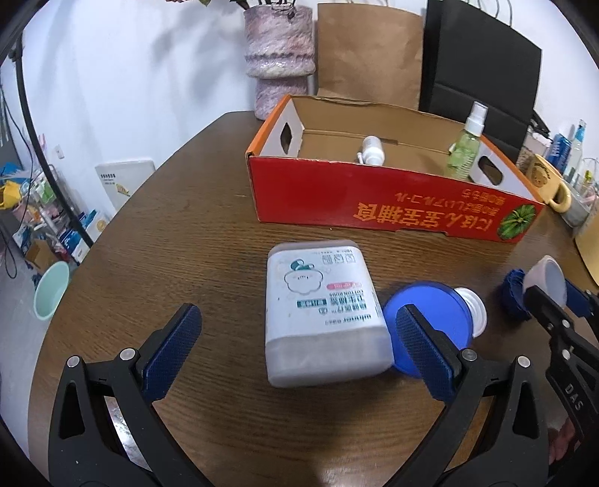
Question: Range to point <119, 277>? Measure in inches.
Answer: Point <119, 277> sits about 6.6 inches away.

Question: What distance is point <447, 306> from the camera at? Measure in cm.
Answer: Point <447, 306> sits about 12.0 centimetres away.

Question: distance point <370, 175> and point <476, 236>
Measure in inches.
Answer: ~5.9 inches

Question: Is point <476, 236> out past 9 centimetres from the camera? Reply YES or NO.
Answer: YES.

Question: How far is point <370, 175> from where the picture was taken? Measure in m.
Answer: It's about 0.159 metres away.

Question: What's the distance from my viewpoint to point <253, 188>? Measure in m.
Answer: It's roughly 0.184 metres from the lens.

